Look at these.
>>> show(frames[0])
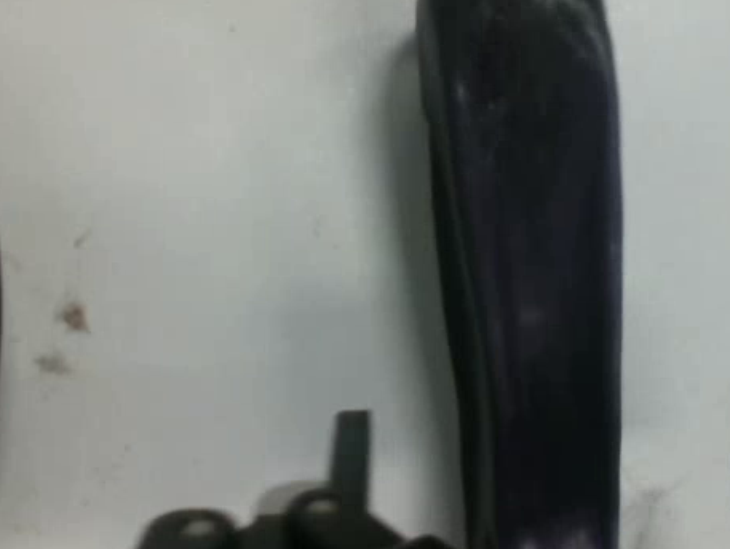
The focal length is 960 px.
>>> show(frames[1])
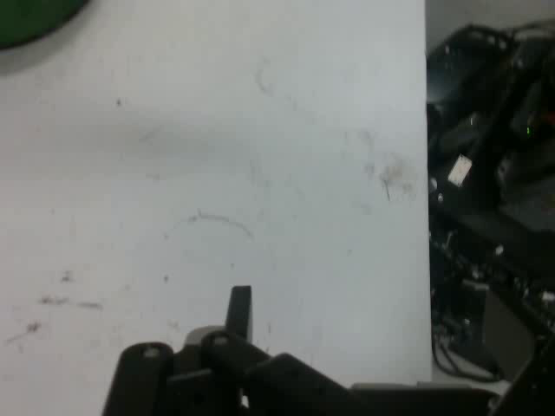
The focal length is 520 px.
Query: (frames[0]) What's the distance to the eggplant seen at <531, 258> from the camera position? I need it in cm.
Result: It's roughly 21.0 centimeters from the lens.
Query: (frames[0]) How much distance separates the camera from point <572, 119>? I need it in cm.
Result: Roughly 21.1 centimeters from the viewpoint.
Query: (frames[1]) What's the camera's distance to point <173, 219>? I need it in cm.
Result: 44.7 centimeters.
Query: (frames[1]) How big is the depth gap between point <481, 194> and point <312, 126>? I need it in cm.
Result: Roughly 28.6 centimeters.
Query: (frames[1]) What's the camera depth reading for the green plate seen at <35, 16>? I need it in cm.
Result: Estimated at 45.0 centimeters.
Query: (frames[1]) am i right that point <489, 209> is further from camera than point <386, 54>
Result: Yep.
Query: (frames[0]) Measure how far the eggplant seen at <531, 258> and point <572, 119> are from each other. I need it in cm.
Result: Close to 3.2 centimeters.
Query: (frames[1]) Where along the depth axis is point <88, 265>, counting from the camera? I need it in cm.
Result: Close to 43.3 centimeters.
